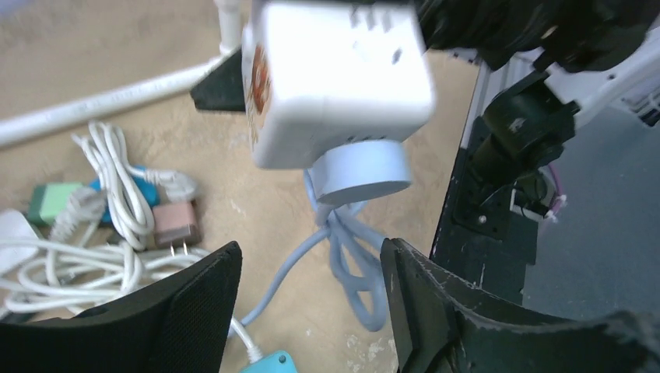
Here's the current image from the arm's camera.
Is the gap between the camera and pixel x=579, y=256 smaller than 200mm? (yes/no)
No
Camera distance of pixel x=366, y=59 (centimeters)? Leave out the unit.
10.7
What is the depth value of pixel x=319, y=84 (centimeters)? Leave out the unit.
9.9
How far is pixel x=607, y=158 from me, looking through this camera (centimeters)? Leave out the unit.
52.2
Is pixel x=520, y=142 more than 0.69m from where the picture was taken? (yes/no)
No
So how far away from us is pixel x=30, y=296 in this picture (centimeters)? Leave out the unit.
28.5
